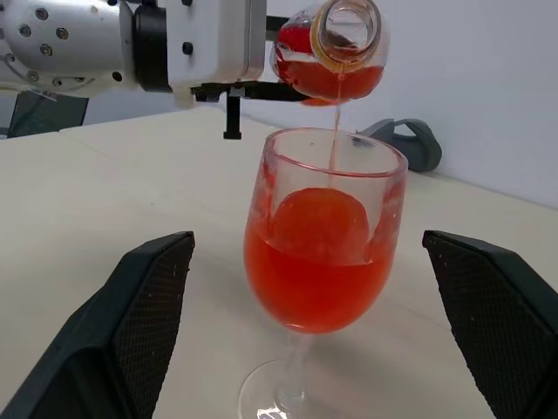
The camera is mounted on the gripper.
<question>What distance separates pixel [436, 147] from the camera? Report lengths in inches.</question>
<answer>22.5 in</answer>
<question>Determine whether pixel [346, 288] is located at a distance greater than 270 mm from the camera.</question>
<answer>No</answer>
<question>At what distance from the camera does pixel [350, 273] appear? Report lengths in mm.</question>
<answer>151 mm</answer>
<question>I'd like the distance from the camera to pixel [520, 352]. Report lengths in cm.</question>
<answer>6.4 cm</answer>
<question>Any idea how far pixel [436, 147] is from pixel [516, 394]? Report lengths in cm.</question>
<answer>57.0 cm</answer>
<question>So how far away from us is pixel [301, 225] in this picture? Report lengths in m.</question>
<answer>0.147 m</answer>
